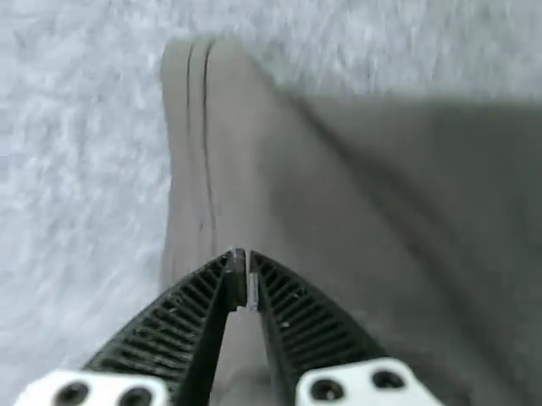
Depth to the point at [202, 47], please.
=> 5.9 in.
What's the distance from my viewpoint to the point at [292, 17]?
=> 6.2 in.
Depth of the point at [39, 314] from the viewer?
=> 6.8 in.
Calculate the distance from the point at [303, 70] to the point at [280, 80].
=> 0.4 in.
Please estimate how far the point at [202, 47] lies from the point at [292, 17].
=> 1.6 in.
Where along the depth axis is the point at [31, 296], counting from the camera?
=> 6.7 in.
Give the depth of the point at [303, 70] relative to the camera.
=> 6.3 in.
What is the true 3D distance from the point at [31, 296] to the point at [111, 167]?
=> 2.7 in.
